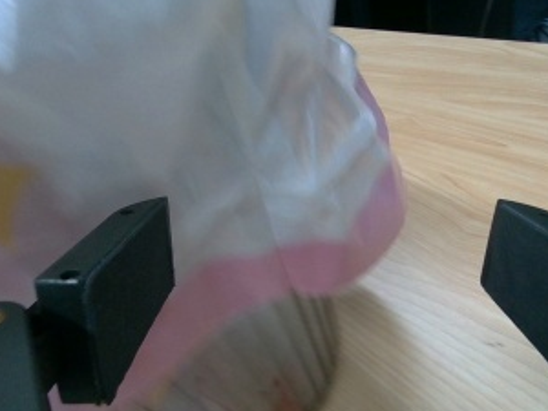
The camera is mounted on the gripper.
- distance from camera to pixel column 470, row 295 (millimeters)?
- It's 248 millimeters away.
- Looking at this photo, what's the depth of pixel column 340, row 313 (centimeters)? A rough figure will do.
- Somewhere near 27 centimeters.
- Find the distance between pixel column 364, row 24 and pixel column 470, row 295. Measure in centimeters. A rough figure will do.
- They're about 147 centimeters apart.
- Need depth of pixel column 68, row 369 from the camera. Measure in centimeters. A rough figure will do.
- 7 centimeters or so.
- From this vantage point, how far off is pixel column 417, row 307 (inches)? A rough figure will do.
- I'd estimate 10 inches.
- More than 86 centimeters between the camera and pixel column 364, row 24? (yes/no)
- yes
